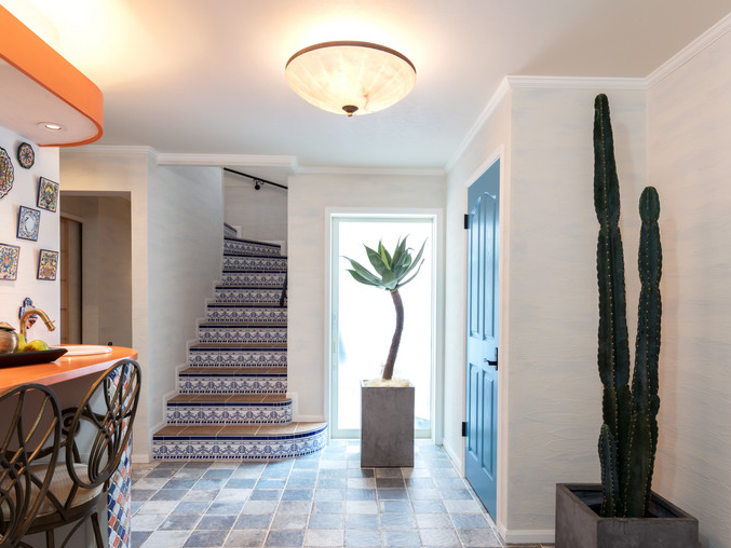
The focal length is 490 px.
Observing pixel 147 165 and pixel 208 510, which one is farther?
pixel 147 165

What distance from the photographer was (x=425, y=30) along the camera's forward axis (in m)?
2.09

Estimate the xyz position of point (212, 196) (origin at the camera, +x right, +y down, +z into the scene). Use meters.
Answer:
(-1.74, -0.86, 5.35)

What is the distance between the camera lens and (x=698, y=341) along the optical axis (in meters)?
2.22

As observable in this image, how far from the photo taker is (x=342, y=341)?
4324mm

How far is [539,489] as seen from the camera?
253 centimetres

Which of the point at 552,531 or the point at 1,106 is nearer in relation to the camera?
the point at 1,106

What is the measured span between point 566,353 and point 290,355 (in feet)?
7.63

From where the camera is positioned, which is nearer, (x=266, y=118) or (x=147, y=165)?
(x=266, y=118)

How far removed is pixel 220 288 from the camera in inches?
210

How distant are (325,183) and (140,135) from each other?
5.03 feet

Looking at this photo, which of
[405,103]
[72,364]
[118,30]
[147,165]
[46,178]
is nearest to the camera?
[72,364]

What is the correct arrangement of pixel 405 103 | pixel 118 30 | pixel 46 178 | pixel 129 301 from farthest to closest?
pixel 129 301 > pixel 405 103 > pixel 46 178 > pixel 118 30

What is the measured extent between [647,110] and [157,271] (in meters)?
3.37

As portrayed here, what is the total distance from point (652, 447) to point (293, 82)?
2.13 m

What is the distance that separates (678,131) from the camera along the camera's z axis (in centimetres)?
239

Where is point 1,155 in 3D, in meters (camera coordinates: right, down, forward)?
(-1.60, -0.52, 2.01)

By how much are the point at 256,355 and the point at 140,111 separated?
2.40m

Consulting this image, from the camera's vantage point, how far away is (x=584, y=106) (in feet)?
8.59

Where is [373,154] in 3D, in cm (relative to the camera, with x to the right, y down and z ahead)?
(4, -92, 382)

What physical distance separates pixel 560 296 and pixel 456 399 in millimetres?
1478

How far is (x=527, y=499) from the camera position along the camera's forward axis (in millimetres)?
2520

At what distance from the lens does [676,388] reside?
7.70 feet
